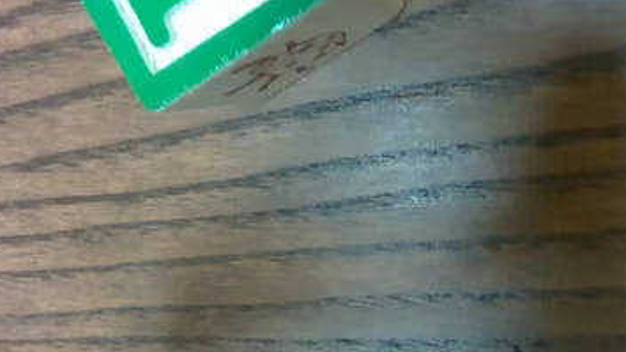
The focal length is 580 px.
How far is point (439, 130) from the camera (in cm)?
9.1
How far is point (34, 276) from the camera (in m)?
0.120
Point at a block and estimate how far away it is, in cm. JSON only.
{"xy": [225, 15], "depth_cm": 6.3}
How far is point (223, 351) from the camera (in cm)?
11.3
